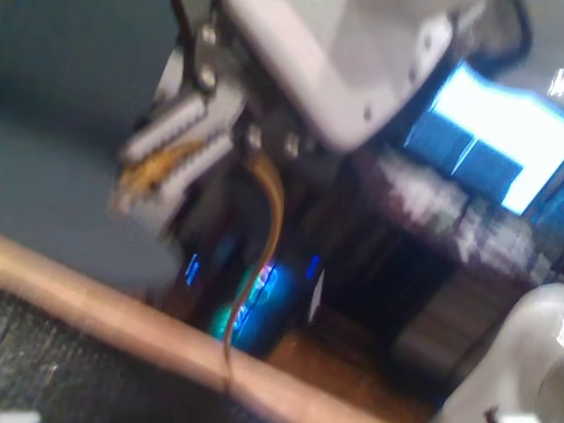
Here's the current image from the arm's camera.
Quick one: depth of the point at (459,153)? Roughly 2.21 m from the viewpoint.
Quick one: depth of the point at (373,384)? Roughly 2.55 m from the viewpoint.
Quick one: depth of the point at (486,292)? Roughly 2.54 m from the viewpoint.
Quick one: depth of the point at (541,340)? Roughly 0.58 m from the viewpoint.
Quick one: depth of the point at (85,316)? Roughly 0.75 m from the viewpoint.
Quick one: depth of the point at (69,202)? Roughly 1.46 m from the viewpoint.
